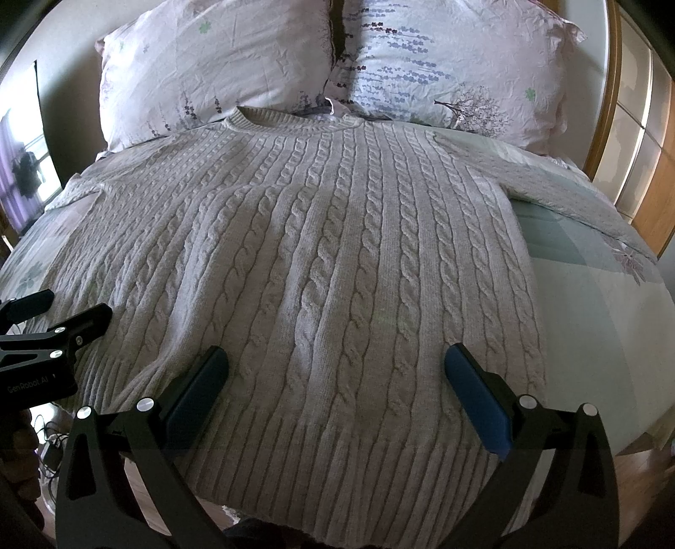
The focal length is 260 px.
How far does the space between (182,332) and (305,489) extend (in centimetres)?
9.0

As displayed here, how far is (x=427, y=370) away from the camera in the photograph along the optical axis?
0.361 feet

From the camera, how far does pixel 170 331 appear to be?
120mm

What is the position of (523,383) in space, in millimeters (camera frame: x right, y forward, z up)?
(95, 99, -52)

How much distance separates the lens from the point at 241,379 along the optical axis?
105 mm

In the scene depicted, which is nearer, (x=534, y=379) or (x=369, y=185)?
(x=534, y=379)

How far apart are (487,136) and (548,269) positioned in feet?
1.120

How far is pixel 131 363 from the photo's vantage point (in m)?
0.104

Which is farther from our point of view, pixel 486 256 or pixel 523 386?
pixel 486 256

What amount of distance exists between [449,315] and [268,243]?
11.6cm

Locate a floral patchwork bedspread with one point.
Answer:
(591, 304)

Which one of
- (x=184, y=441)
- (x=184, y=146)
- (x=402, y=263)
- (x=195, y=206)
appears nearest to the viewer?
(x=184, y=441)

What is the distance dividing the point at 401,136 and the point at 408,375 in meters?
0.335

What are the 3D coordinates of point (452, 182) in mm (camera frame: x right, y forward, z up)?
(118, 232, 100)

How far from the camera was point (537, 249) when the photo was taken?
18.0 centimetres

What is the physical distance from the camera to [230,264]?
0.461ft

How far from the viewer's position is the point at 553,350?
4.56 inches

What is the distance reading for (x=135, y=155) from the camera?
0.328m
